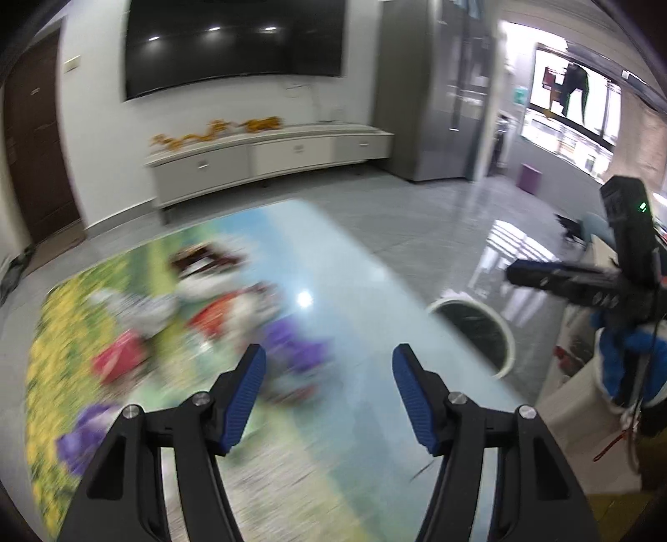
**Question:** how far away is the spot at (428, 242) from the camera in this shot
Options: 65.8 cm | 127.6 cm
**Answer:** 127.6 cm

**Question:** The spot at (471, 395) is how far from the camera?
Options: 11.4 cm | 3.4 cm | 6.2 cm | 21.1 cm
**Answer:** 21.1 cm

**Question:** In terms of depth, which comes first from the camera: the spot at (379, 475) or the spot at (427, 442)?
Options: the spot at (427, 442) | the spot at (379, 475)
**Answer:** the spot at (427, 442)

**Question:** Using depth, how far is the spot at (361, 103) from the spot at (379, 475)?
Options: 134.3 cm | 238.9 cm
**Answer:** 238.9 cm

